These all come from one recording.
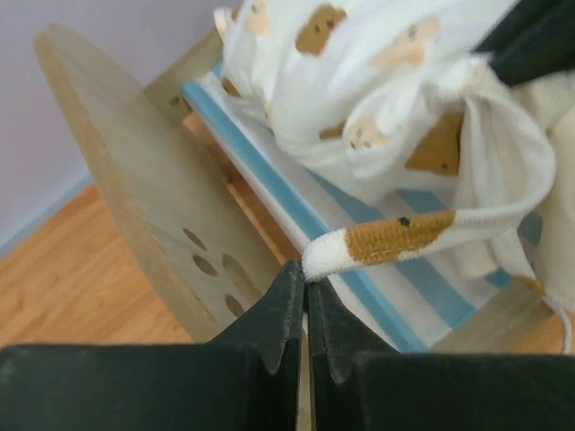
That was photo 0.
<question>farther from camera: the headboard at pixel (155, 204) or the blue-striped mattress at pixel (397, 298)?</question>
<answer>The blue-striped mattress</answer>
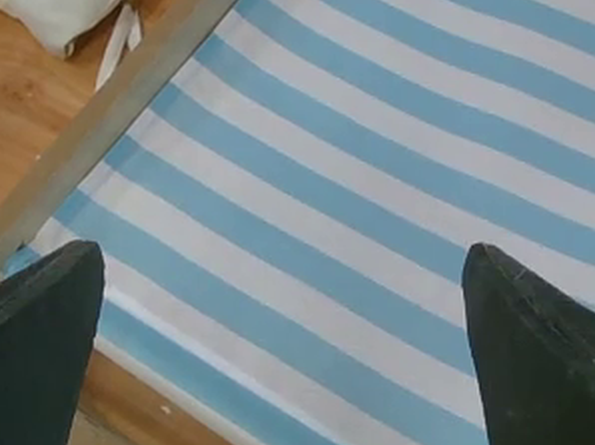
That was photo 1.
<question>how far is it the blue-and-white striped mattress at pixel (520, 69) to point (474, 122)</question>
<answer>4.4 centimetres</answer>
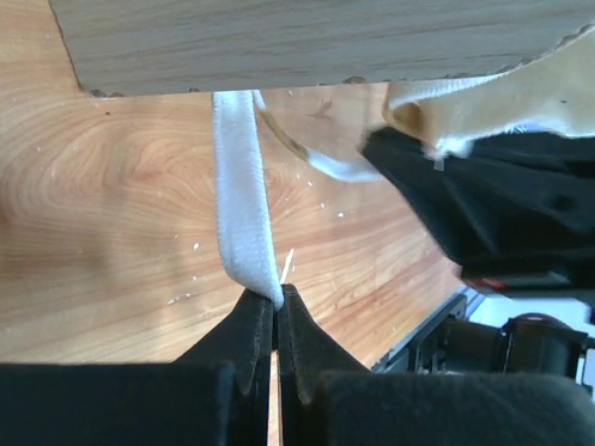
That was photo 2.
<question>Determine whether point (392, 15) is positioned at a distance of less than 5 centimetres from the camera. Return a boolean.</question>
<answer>False</answer>
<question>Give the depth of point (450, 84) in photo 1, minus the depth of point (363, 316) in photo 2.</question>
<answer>6.4 centimetres</answer>
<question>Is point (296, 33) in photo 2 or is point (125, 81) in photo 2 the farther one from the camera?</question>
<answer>Point (125, 81) in photo 2</answer>
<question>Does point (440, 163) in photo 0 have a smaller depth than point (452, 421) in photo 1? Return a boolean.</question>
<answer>True</answer>
